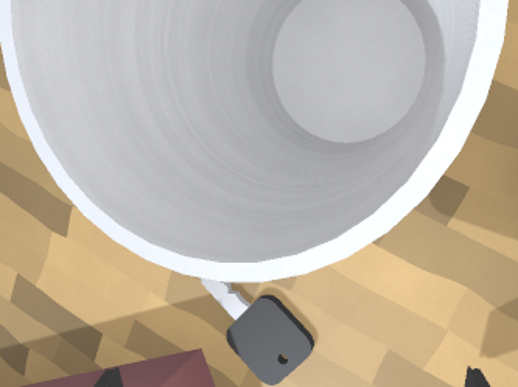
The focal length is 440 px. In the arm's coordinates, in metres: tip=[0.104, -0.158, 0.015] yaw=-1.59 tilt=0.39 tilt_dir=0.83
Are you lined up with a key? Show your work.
Key: at (263, 333)
Where the gripper would land: (319, 337)
Error right in the image ≈ -0.020 m
Error up in the image ≈ 0.000 m
Image right, in the arm's axes = (cos(yaw), sin(yaw)) = (cos(-1.59), sin(-1.59)) = (-0.019, -1.000)
Image up, in the arm's axes = (-sin(yaw), cos(yaw)) = (1.000, -0.019)
Move = error right × image right + error up × image up = -0.020 × (-0.019, -1.000) + 0.000 × (1.000, -0.019) = (0.000, 0.020) m
New position = tip + move = (0.104, -0.158) + (0.000, 0.020) = (0.104, -0.138) m
Length of the move = √(0.000² + 0.020²) = 0.02000 m
Lined up (within 0.02 m)? 0.02000 ≥ 0.02, so no
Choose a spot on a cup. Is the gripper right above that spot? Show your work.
Cup: at (251, 52)
Where the gripper would land: (319, 337)
Error right in the image ≈ -0.016 m
Error up in the image ≈ 0.099 m
Image right, in the arm's axes = (cos(yaw), sin(yaw)) = (cos(-1.59), sin(-1.59)) = (-0.019, -1.000)
Image up, in the arm's axes = (-sin(yaw), cos(yaw)) = (1.000, -0.019)
Move = error right × image right + error up × image up = -0.016 × (-0.019, -1.000) + 0.099 × (1.000, -0.019) = (0.099, 0.014) m
New position = tip + move = (0.104, -0.158) + (0.099, 0.014) = (0.203, -0.144) m
Length of the move = √(0.099² + 0.014²) = 0.100 m
Lined up (within 0.02 m)? 0.100 ≥ 0.02, so no
